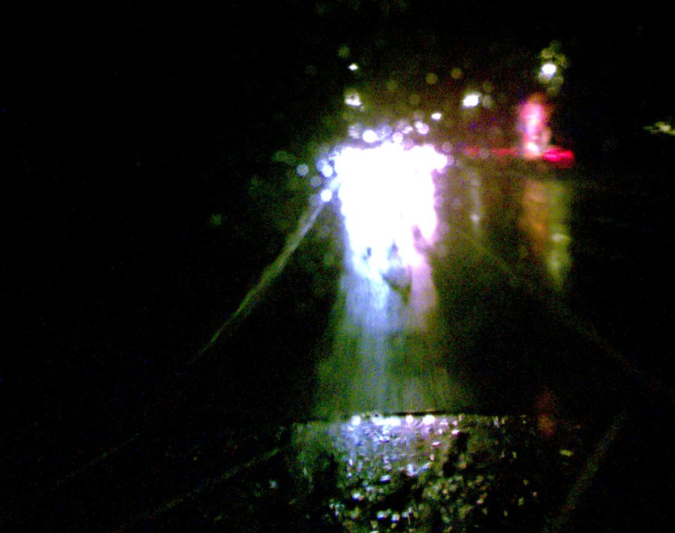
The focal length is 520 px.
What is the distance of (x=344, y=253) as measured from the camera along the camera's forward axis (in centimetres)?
916

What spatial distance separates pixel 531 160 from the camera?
28.0 metres

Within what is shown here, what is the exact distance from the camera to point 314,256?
898 centimetres

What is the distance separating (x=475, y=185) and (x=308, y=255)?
1327cm

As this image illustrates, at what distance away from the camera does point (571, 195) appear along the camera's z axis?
15.4 m

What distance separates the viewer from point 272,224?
39.6 feet

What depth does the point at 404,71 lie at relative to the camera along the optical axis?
3480cm

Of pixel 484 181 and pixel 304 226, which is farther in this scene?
pixel 484 181

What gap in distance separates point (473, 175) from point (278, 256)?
2174cm

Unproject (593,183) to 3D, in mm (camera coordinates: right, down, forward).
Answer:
(8937, -2696, 16870)

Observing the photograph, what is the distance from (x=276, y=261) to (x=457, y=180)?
59.3ft

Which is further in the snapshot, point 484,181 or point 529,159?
point 529,159

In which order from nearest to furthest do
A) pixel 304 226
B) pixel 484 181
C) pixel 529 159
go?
pixel 304 226 < pixel 484 181 < pixel 529 159

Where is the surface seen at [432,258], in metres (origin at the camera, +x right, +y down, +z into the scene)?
(1.42, -0.09, 7.95)

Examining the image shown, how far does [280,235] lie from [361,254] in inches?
80.8

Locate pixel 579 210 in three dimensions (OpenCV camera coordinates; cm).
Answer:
(578, -120, 1173)

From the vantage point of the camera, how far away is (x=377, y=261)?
8244mm

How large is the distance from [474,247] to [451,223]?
2.88m

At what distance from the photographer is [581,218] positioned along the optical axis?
10.6 metres

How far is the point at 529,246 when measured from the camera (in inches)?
327

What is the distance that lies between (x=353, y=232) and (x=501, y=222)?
126 inches

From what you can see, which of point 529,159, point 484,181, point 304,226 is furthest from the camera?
point 529,159
